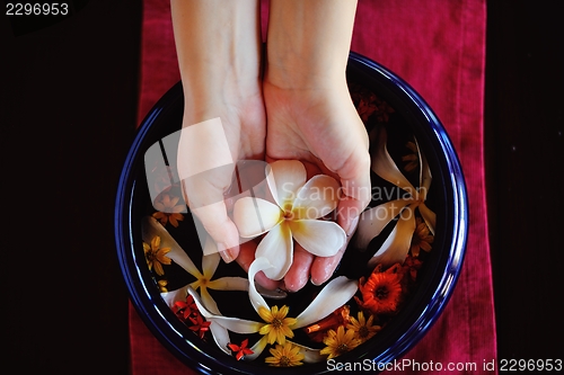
Quick one: is the blue ceramic bowl under 0.6m wide? Write 1 for yes and 0 for no.

1

Could a parallel gripper set to 0.07m close around the white frangipani flower at pixel (x=257, y=301)? Write 1 for yes and 0 for no.

0

Tell me the distance from the viewpoint to the blue ceramic bowl.

0.647m.

How far away from the viewer does the white frangipani flower at pixel (x=257, y=301) sit?

0.659m.

